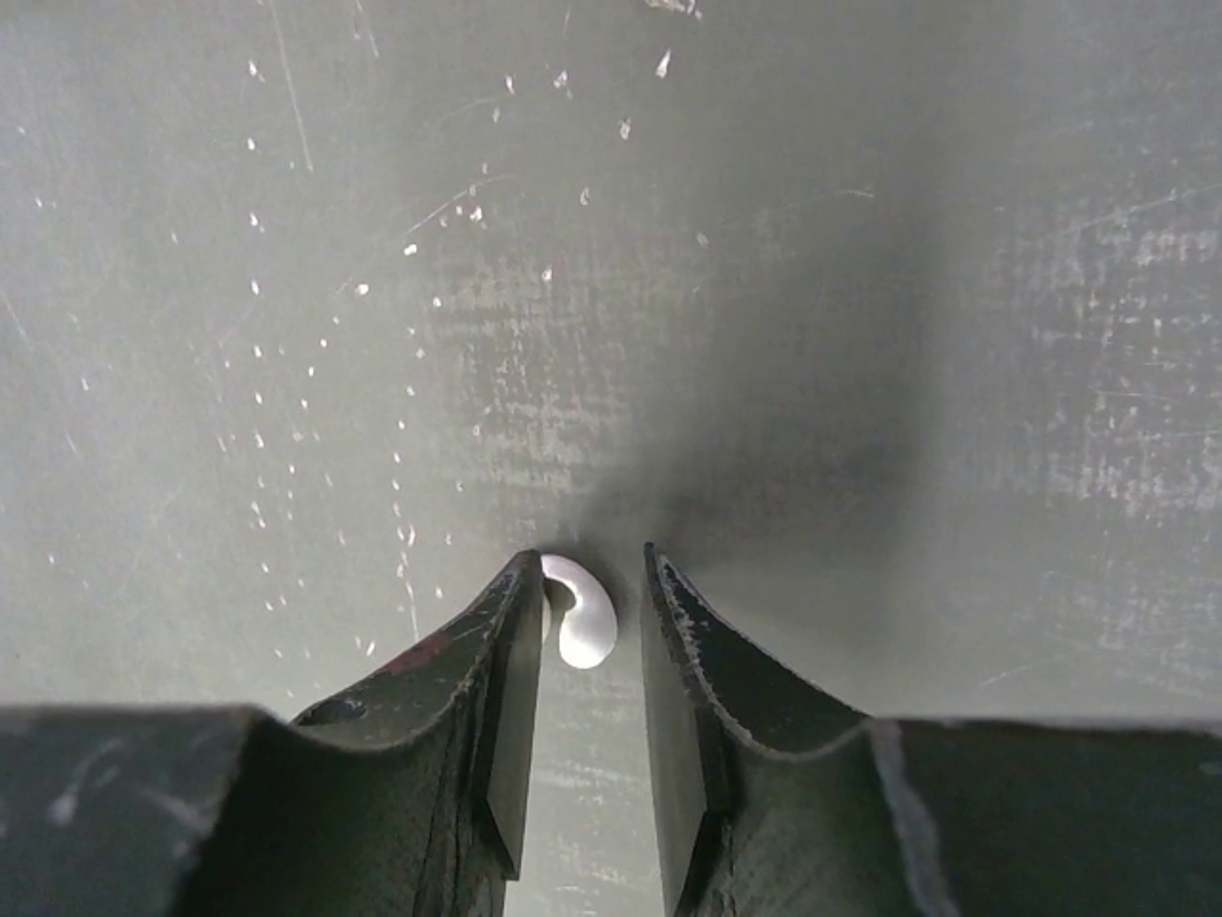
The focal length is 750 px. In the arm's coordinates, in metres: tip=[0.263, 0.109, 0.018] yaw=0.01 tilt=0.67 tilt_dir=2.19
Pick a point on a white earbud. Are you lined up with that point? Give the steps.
White earbud: pixel (587, 629)
Where the gripper would land if lowered straight down: (606, 551)
Error right in the picture ≈ -0.002 m
Error up in the picture ≈ -0.016 m
Picture right, in the arm's axes = (cos(yaw), sin(yaw)) = (cos(0.01), sin(0.01)) = (1.000, 0.010)
Picture up, in the arm's axes = (-sin(yaw), cos(yaw)) = (-0.010, 1.000)
Move = error right · picture right + error up · picture up = -0.002 · (1.000, 0.010) + (-0.016) · (-0.010, 1.000) = (-0.002, -0.016) m
Goal = tip + move = (0.263, 0.109) + (-0.002, -0.016) = (0.261, 0.093) m
Length of the move = √((-0.002)² + (-0.016)²) = 0.016 m
Lined up (within 0.02 m)? 0.016 < 0.02, so yes
